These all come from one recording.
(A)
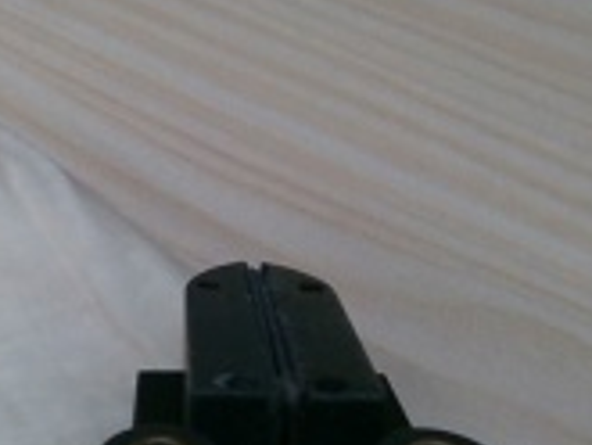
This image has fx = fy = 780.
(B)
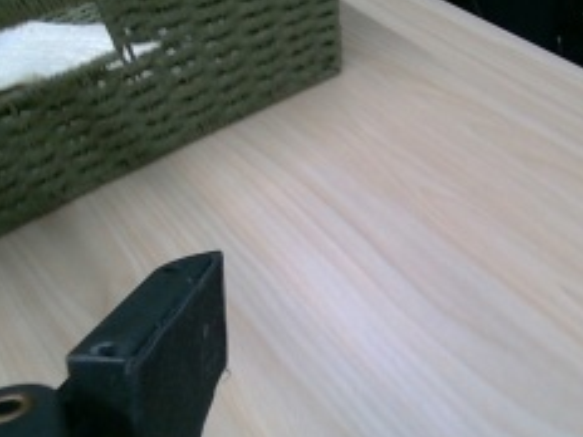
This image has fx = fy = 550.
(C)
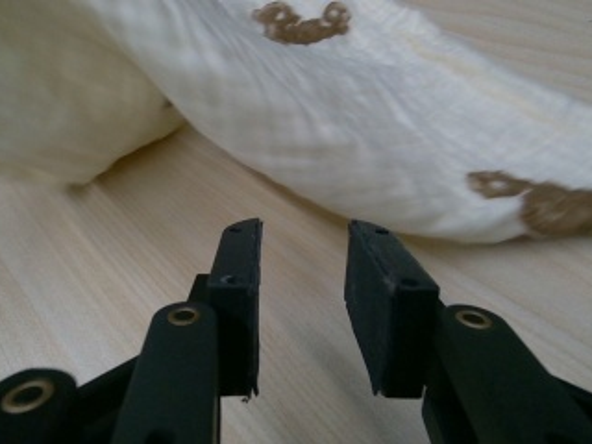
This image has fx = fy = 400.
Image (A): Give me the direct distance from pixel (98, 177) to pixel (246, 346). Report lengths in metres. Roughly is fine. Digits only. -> 0.07
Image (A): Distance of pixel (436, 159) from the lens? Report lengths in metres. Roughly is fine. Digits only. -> 0.16
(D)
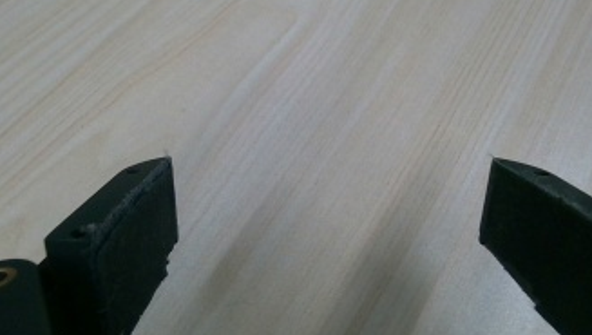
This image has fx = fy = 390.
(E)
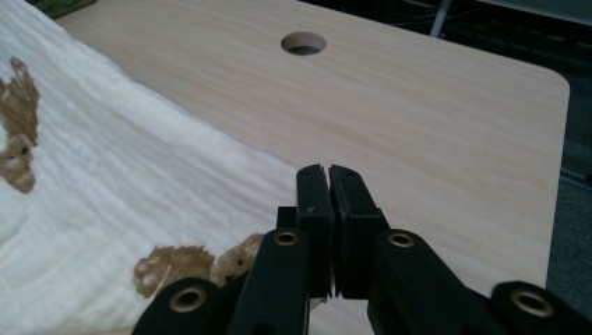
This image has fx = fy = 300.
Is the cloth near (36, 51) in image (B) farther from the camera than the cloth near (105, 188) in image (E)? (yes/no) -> yes
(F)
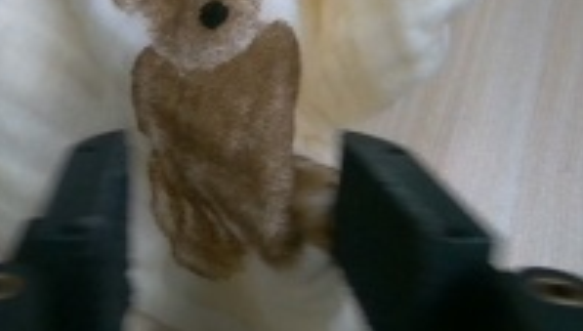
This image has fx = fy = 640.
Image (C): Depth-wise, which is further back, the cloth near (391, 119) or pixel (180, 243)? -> cloth near (391, 119)
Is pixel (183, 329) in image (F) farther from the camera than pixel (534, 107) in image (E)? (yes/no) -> no
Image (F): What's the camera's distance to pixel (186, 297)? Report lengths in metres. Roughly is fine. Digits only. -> 0.12
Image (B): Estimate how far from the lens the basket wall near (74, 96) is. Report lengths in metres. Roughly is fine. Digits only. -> 0.31
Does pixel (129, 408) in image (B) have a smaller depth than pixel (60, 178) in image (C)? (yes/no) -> yes
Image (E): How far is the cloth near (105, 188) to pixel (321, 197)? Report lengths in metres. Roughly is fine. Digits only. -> 0.15
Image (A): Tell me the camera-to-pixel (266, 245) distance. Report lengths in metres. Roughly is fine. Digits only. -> 0.14
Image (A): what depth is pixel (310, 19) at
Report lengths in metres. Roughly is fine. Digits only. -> 0.18
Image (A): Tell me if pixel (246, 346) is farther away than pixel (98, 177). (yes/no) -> no
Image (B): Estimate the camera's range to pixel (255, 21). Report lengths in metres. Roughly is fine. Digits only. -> 0.35
